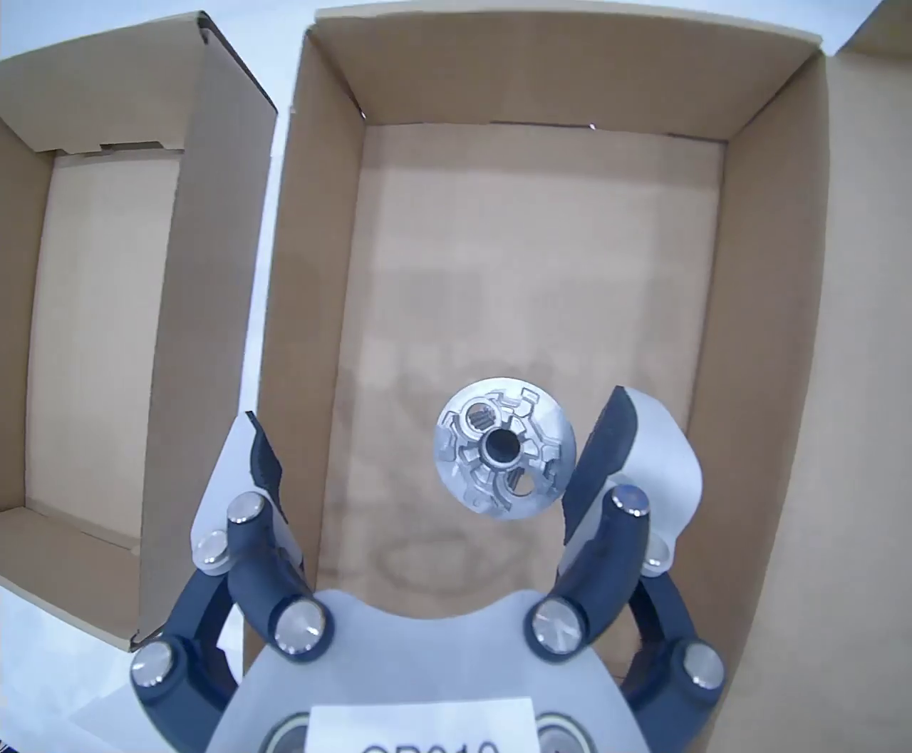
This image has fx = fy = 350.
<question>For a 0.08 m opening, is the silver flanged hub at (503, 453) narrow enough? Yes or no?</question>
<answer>yes</answer>
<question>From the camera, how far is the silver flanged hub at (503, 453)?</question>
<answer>Around 10.3 cm.</answer>
